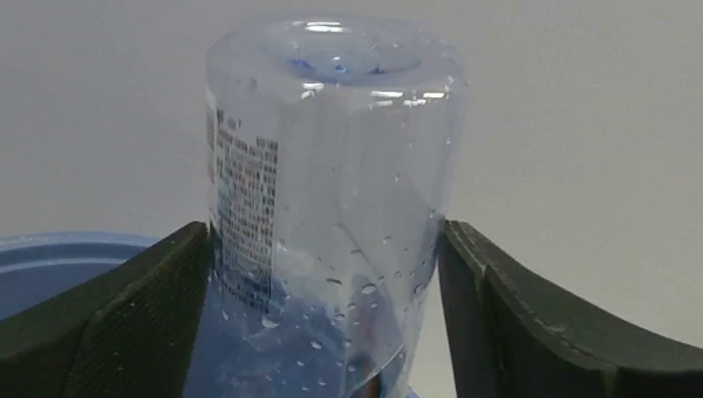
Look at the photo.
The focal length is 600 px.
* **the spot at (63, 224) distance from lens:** 36.9 centimeters
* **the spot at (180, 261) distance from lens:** 12.5 centimeters
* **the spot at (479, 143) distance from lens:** 37.1 centimeters
